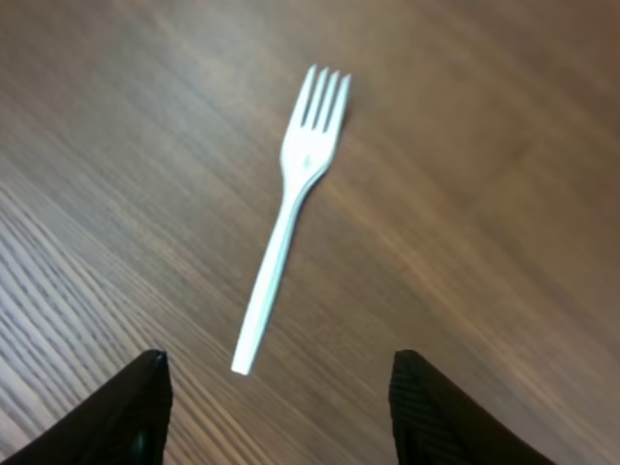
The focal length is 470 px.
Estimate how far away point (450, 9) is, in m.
0.259
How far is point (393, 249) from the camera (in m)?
0.256
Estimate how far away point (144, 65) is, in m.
0.265
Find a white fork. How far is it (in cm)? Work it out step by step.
Position in the image: (311, 134)
Edge pixels: (260, 342), (327, 73)
Span in the image = sqrt((327 - 260)^2 + (342 - 73)^2) = 277 px
Physical span: about 15.4 cm
Depth = focal length * physical span / span in the image = 470 * 15.4 / 277 = 26.1 cm
